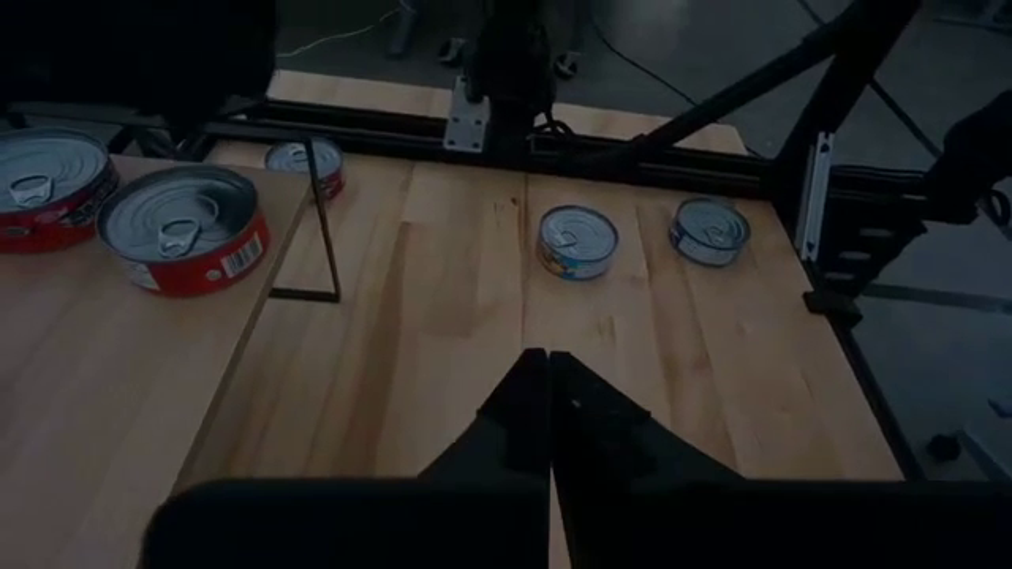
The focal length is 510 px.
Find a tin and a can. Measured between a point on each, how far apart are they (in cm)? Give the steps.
Tin: pixel (577, 236), depth ≈ 54.7 cm
Can: pixel (181, 222), depth ≈ 29.6 cm
Offset across the image ≈ 26.5 cm
Depth offset = 54.7 - 29.6 = 25.1 cm
Distance = √(offset across the image² + depth offset²) = √(26.5² + 25.1²) = 36.5 cm
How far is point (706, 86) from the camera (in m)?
2.783
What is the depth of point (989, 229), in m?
2.215
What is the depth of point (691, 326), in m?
0.522
